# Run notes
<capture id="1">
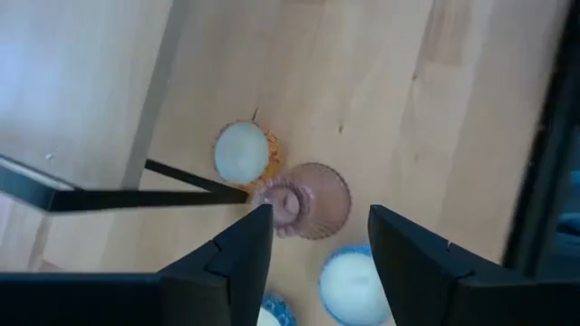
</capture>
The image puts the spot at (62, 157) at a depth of 16.1 cm.
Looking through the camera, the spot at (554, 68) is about 22.1 cm away.
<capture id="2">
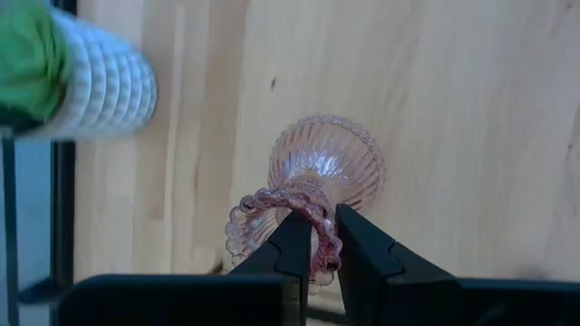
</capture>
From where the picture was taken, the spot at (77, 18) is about 39.0 cm away.
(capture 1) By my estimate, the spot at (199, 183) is 30.1 cm from the camera.
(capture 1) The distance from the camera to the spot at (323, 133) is 26.7 cm.
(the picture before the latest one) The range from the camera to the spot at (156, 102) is 14.8 cm.
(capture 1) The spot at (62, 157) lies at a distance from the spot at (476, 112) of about 28.6 cm.
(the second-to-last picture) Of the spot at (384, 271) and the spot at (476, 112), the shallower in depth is the spot at (384, 271).
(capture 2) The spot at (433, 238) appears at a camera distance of 34.3 cm.
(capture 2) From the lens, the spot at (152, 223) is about 40.5 cm away.
